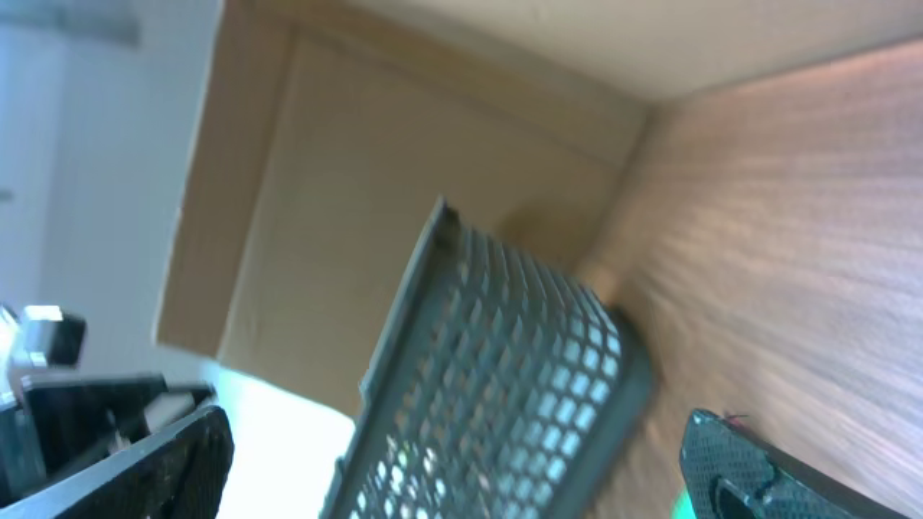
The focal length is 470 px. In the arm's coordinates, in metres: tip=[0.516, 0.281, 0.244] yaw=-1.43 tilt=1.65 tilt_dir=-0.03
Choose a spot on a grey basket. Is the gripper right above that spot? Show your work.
Grey basket: pixel (508, 384)
Spot straight below the gripper: below the picture
Offset right in the picture ≈ -0.146 m
Offset up in the picture ≈ 0.347 m
Picture right, in the arm's axes = (cos(yaw), sin(yaw)) = (cos(-1.43), sin(-1.43)) = (0.140, -0.990)
Picture up, in the arm's axes = (-sin(yaw), cos(yaw)) = (0.990, 0.140)
Move = offset right × picture right + offset up × picture up = -0.146 × (0.140, -0.990) + 0.347 × (0.990, 0.140) = (0.323, 0.193) m
Goal = tip + move = (0.516, 0.281) + (0.323, 0.193) = (0.839, 0.474) m
Distance to move = √(0.323² + 0.193²) = 0.376 m
Lined up (within 0.02 m)? 0.376 ≥ 0.02, so no
